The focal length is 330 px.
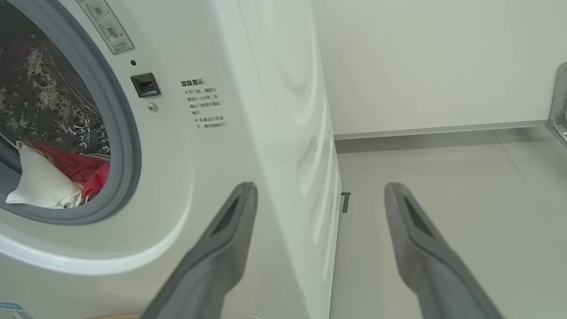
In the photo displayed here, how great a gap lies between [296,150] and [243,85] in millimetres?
150

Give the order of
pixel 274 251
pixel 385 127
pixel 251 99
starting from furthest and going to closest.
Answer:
pixel 385 127 > pixel 274 251 > pixel 251 99

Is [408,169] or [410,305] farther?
[408,169]

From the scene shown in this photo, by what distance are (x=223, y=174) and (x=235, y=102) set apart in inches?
2.86

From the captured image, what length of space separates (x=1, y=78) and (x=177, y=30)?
369mm

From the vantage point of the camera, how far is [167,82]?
0.858ft

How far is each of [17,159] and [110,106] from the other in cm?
26.1

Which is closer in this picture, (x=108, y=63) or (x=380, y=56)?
(x=108, y=63)

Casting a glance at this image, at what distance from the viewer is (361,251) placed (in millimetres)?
623

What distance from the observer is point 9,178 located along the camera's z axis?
0.43 meters

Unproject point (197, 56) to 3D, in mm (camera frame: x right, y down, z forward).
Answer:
(-63, -76, 245)

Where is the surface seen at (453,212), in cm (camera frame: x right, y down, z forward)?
(35.1, 11.2, 65.2)

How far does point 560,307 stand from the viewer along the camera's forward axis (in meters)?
0.44

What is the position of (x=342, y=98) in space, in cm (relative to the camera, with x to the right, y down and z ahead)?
(15.4, -15.7, 84.0)

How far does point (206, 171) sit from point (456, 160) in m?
0.71

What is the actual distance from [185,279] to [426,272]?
0.172 ft

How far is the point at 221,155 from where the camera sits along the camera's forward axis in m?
0.29

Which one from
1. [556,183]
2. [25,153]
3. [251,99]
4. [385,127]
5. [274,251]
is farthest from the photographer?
[385,127]

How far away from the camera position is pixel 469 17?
2.204ft

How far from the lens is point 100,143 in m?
0.59

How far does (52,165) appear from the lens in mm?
442

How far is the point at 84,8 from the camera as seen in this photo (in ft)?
0.84

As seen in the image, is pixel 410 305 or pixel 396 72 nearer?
pixel 410 305
